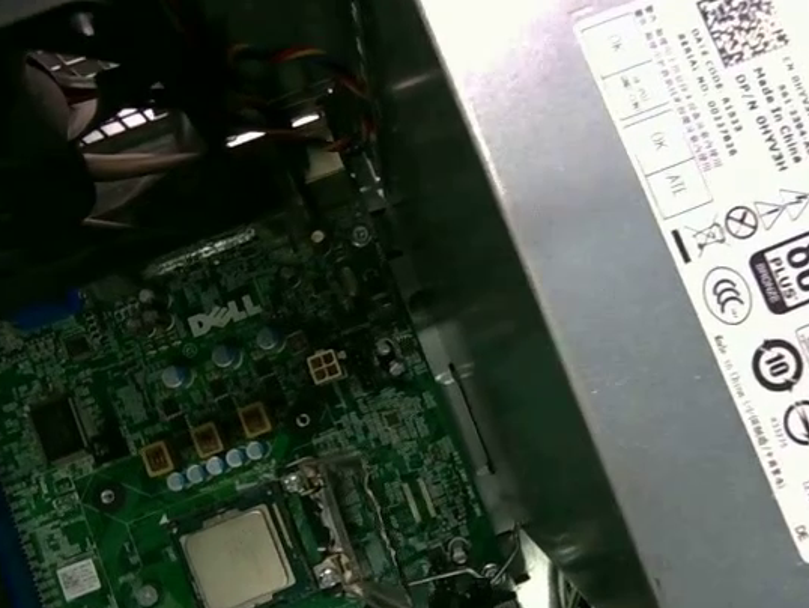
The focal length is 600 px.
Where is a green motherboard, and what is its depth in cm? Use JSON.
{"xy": [230, 467], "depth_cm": 21.4}
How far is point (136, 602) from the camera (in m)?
0.211
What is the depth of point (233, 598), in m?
0.207
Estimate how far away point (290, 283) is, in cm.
21.9
